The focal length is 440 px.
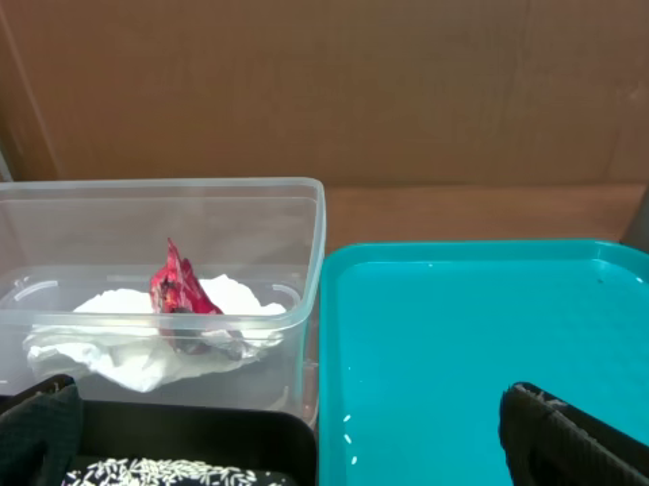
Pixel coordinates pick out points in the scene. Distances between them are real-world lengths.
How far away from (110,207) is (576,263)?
43.9 centimetres

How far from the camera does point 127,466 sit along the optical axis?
25.3 centimetres

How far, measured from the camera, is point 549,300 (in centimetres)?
38.7

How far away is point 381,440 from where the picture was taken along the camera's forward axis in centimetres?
27.1

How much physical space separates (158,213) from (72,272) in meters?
0.12

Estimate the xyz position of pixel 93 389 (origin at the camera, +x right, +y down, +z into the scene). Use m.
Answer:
(-0.138, 0.088, 0.253)

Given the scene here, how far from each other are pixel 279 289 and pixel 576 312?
0.25 meters

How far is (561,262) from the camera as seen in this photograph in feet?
1.43

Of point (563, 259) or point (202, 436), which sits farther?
point (563, 259)

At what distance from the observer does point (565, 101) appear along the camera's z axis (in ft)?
1.80

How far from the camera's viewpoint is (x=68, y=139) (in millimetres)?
628

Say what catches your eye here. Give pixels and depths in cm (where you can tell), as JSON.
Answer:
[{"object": "red wrapper", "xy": [181, 286], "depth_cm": 31.1}, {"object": "teal serving tray", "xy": [495, 326], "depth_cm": 35.9}, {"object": "white napkin", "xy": [152, 346]}, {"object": "black tray", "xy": [198, 425], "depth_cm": 24.3}]

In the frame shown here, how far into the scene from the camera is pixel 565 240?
442 millimetres

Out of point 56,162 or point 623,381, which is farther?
point 56,162

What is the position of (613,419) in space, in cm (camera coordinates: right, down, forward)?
(17.9, 11.0, 28.3)

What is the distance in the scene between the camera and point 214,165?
0.63 m

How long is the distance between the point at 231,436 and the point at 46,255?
293 millimetres

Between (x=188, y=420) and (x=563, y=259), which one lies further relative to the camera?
(x=563, y=259)
